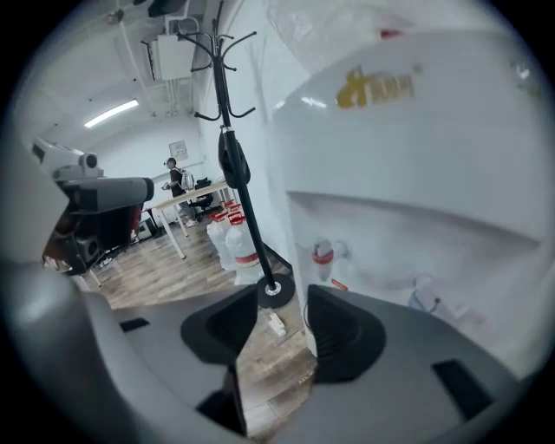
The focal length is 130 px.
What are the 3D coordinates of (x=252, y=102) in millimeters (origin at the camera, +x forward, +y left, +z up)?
(631, 169, 713)

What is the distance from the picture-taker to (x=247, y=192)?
0.607 meters

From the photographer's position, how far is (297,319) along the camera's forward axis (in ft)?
2.230

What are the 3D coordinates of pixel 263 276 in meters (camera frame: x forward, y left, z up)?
(0.993, 0.139, -0.449)

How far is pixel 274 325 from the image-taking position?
65.6cm

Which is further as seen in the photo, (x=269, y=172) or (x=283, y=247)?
(x=283, y=247)

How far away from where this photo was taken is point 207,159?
2754 millimetres

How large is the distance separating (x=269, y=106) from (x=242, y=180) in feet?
1.367

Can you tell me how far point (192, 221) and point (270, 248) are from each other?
2.521m

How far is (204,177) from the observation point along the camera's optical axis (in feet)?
11.170

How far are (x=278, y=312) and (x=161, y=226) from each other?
364.1cm

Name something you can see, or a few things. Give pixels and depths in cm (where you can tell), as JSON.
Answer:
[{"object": "white water dispenser", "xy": [417, 173]}, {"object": "black coat stand", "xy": [239, 173], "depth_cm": 56.2}]

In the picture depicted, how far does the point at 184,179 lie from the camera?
7.560ft

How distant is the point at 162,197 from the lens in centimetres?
274.5

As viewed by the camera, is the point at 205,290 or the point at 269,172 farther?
the point at 205,290

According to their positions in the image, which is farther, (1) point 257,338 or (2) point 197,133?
(2) point 197,133

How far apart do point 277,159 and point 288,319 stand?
944 mm

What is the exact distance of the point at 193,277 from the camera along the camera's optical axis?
1.126 metres
